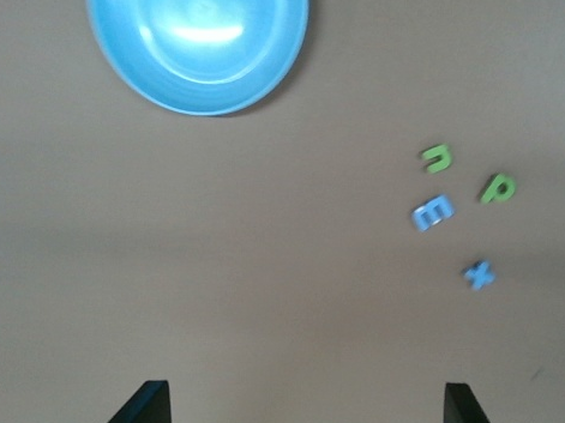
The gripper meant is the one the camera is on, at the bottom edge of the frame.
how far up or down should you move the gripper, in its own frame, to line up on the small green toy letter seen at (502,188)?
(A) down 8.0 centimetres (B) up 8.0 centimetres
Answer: (B) up 8.0 centimetres
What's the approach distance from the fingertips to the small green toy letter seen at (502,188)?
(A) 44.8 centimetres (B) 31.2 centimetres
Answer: (B) 31.2 centimetres
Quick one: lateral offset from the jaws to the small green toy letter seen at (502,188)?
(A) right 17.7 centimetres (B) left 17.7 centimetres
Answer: (A) right 17.7 centimetres
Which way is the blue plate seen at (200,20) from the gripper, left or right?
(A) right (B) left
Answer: (B) left
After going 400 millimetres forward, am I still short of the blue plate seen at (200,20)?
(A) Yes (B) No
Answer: (B) No
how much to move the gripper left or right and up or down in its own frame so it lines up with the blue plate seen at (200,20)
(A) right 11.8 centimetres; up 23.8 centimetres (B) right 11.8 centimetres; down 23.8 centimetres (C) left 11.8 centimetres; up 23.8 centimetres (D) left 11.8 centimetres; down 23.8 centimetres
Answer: (C) left 11.8 centimetres; up 23.8 centimetres
